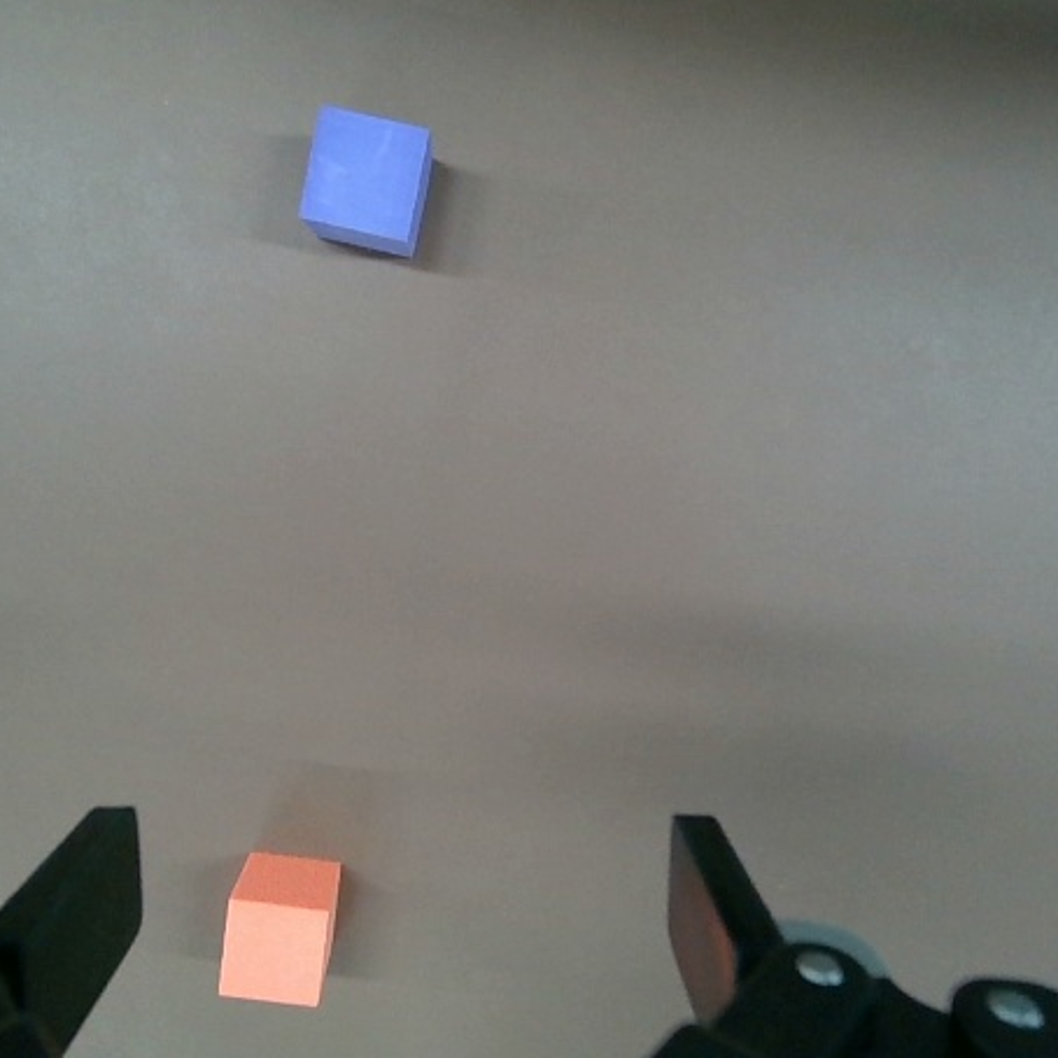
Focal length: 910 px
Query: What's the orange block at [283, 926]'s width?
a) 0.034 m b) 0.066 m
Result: b) 0.066 m
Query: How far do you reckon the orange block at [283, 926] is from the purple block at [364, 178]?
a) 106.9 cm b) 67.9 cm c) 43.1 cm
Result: c) 43.1 cm
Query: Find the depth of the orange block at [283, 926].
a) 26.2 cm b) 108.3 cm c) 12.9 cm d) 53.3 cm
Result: d) 53.3 cm
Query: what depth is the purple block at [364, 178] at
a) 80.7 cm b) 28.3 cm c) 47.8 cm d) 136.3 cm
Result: c) 47.8 cm
